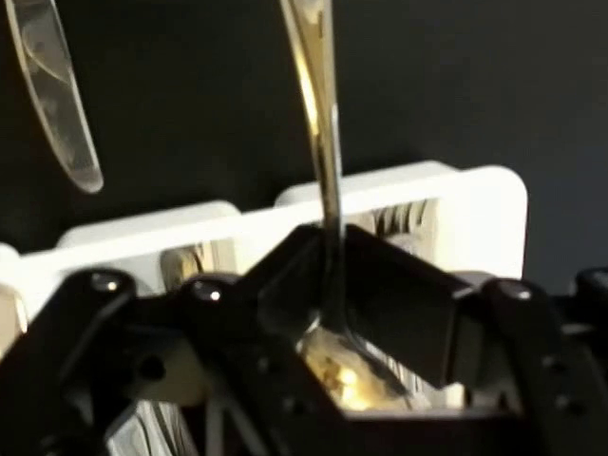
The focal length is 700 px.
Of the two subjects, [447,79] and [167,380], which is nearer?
[167,380]

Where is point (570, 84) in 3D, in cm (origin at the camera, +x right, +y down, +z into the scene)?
(11.2, -6.2, 31.6)

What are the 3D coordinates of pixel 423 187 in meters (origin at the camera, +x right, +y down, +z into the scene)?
(0.044, -0.016, 0.272)

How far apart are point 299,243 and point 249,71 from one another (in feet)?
0.456

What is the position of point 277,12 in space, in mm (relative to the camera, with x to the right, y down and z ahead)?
(-10, -82, 263)

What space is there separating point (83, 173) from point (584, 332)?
0.200 metres

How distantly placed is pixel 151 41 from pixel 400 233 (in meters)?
0.139

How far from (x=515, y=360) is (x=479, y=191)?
0.182 meters

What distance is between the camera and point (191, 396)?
12.3 centimetres

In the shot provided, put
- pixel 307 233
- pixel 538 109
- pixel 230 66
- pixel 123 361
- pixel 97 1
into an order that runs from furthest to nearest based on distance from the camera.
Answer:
pixel 538 109 > pixel 230 66 > pixel 97 1 > pixel 307 233 > pixel 123 361

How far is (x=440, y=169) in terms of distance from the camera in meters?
0.306

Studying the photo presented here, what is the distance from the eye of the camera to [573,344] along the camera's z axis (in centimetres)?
11.0

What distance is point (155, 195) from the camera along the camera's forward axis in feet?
0.933

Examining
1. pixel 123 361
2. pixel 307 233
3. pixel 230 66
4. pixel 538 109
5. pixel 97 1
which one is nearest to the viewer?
pixel 123 361

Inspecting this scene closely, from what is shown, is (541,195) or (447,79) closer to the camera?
(447,79)

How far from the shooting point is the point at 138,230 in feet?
0.841

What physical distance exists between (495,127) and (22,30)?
0.658ft

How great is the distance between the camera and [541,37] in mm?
301

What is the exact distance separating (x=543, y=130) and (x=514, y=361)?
23.9cm

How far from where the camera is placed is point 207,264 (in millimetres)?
295

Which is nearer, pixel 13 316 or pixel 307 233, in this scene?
pixel 307 233

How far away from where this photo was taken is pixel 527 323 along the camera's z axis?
0.119m

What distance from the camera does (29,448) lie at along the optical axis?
0.085m
